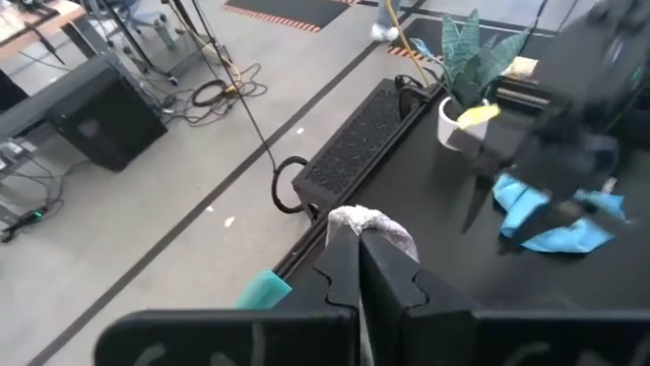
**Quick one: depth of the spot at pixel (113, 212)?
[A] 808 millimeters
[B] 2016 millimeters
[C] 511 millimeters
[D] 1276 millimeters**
[B]

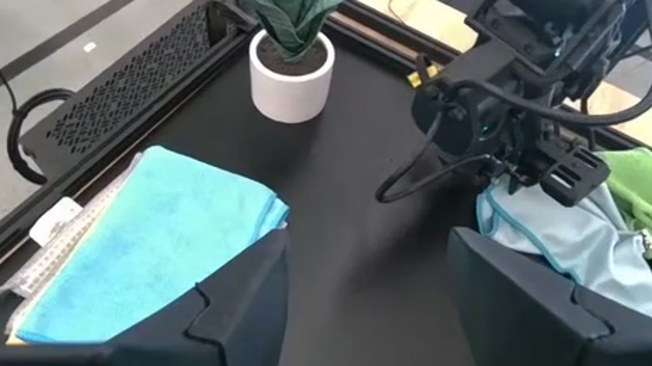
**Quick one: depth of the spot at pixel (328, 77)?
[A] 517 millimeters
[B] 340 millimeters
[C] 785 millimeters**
[A]

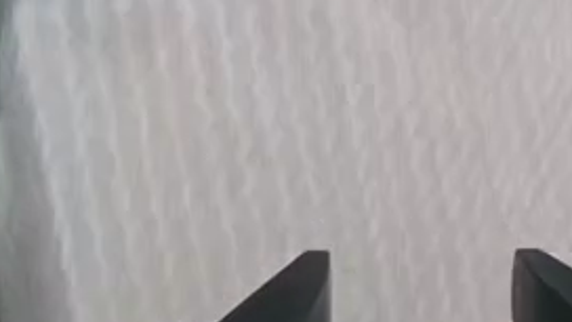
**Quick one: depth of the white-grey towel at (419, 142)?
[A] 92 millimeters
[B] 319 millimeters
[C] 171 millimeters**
[C]

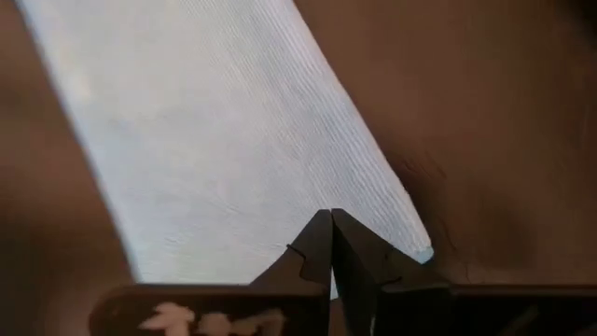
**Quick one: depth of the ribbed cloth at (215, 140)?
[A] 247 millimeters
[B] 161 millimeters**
[B]

